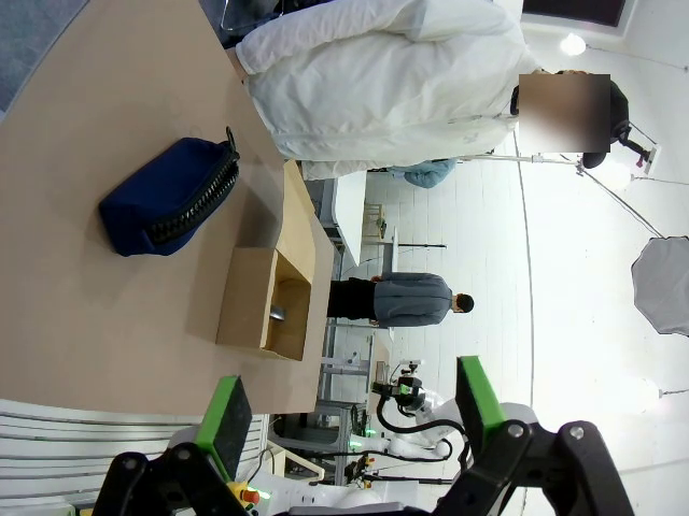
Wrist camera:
(1) Hey, which is nearer the camera, the point at [445, 117] or the point at [404, 261]?
Solution: The point at [445, 117]
(2) Estimate the distance between the camera and the point at [399, 342]. (Unit: metres)
Solution: 4.423 meters
(3) Which is closer to where the photo was taken from, the point at [520, 339] or the point at [380, 133]?
Solution: The point at [380, 133]
(4) From where the camera stands, is the point at [93, 446] or the point at [303, 378] closer?
Solution: The point at [93, 446]
(5) Measure how far the point at [93, 446] and the point at [520, 339] are from each other. (Unit: metres)
Solution: 4.405 meters
